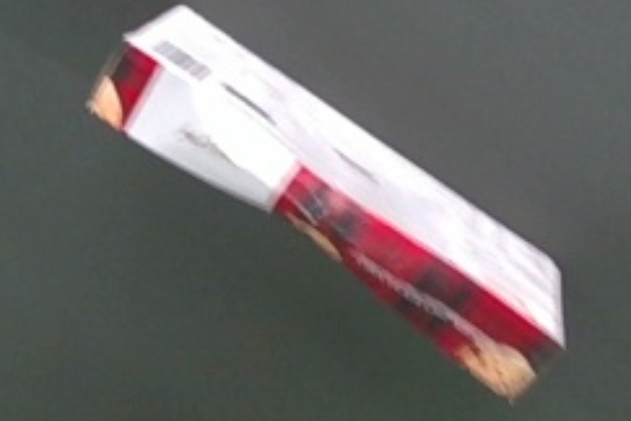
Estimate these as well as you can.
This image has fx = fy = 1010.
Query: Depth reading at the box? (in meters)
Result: 0.449 metres
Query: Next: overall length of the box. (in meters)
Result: 0.242 metres
